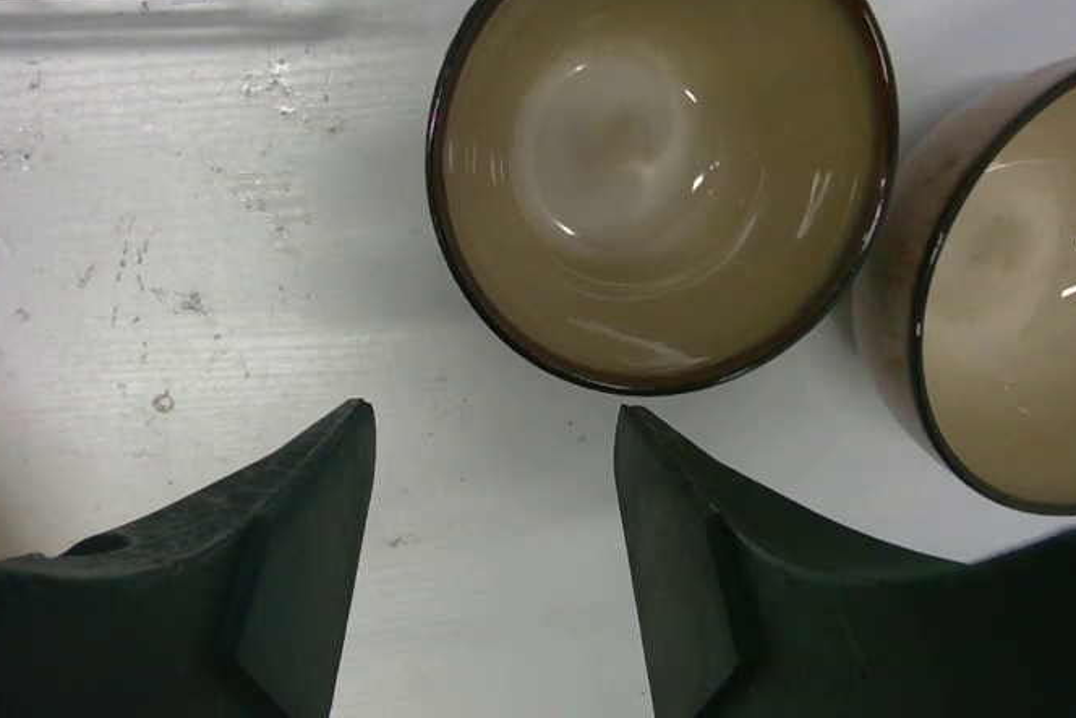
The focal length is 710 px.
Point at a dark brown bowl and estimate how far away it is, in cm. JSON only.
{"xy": [660, 151], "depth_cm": 21.0}
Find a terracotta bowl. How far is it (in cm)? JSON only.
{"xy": [1057, 282], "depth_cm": 23.1}
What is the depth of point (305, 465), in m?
0.102
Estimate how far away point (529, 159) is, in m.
0.207
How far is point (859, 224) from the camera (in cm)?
17.3
